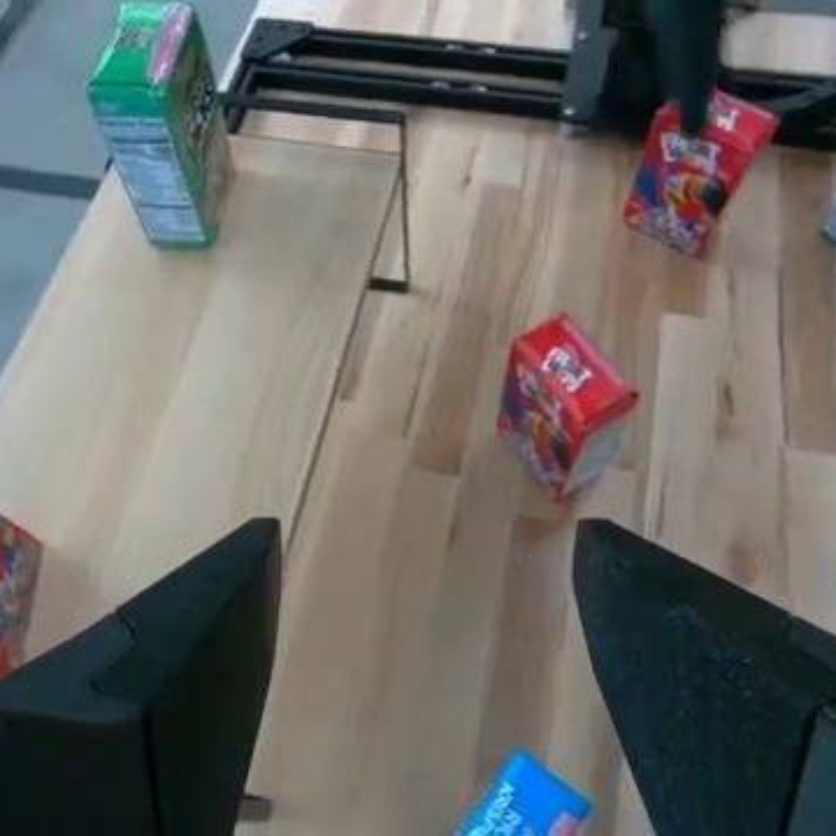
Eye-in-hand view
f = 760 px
If we moved the green box located at [149, 91] instead of the camera, which way sideways would it need to go to be horizontally centred in the photo?
[A] left
[B] right
Answer: B
Would the gripper fingertips undershoot the green box located at [149, 91] given a forward move of 60 cm?
[A] No
[B] Yes
Answer: A
